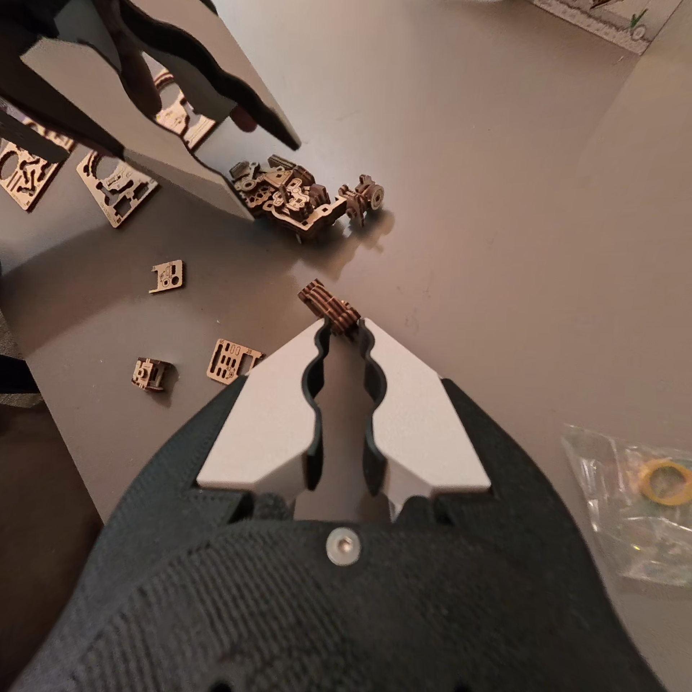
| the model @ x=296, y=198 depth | 0.174 m |
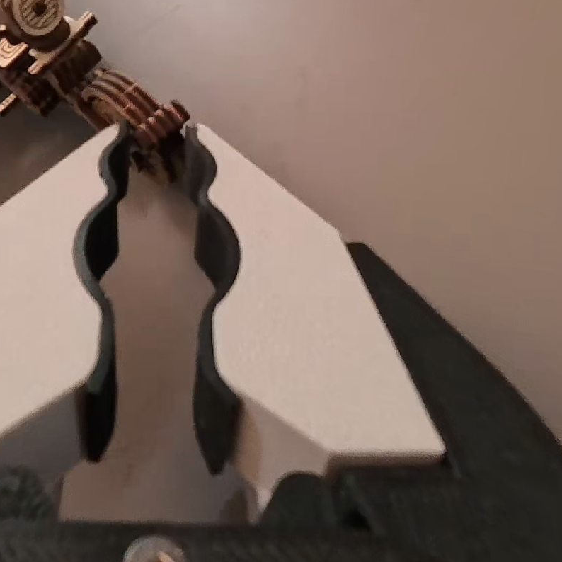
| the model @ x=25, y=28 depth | 0.125 m |
